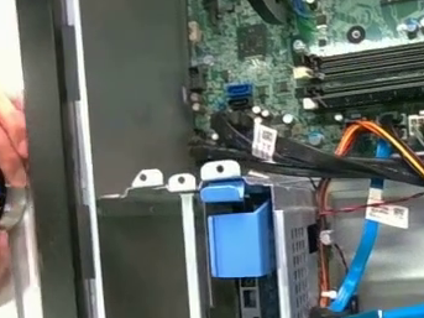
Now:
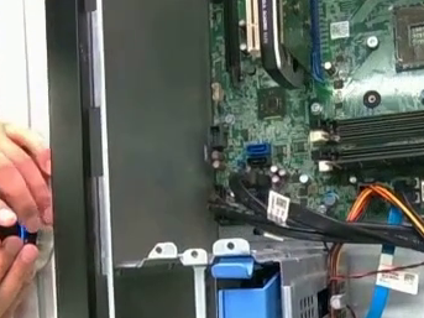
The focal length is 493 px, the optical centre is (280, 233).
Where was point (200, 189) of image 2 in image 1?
[180, 134]
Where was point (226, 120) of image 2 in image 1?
[205, 61]
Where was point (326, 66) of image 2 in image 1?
[309, 0]
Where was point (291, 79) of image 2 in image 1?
[273, 11]
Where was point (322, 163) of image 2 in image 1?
[306, 101]
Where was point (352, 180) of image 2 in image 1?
[338, 117]
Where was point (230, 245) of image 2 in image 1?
[219, 168]
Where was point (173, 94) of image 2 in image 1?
[150, 27]
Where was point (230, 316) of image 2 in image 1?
[221, 242]
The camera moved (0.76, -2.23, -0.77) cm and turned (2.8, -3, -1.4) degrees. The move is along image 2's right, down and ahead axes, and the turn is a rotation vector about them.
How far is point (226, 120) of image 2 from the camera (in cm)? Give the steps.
In image 1: (205, 61)
Lens distortion: small
Corrected for the turn = (205, 61) rotated by (-2.8, 3, 1.4) degrees = (236, 87)
Disparity in y = 87 - 120 = -33 px
Pixels from centre = 87 - 233 = -146 px
Depth = (focal length * move down - pixels from centre * move ahead) / disparity = (493 * (-2.23) - (-146) * (-0.77)) / (-33) = (-1099.39 - 112.42) / (-33) = -1211.81 / (-33) = 36.7 cm
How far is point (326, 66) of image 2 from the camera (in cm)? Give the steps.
In image 1: (309, 0)
Lens distortion: small
Corrected for the turn = (309, 0) rotated by (-2.8, 3, 1.4) degrees = (339, 29)
Disparity in y = 29 - 66 = -37 px
Pixels from centre = 29 - 233 = -204 px
Depth = (focal length * move down - pixels from centre * move ahead) / disparity = (493 * (-2.23) - (-204) * (-0.77)) / (-37) = (-1099.39 - 157.08) / (-37) = -1256.47 / (-37) = 34.0 cm
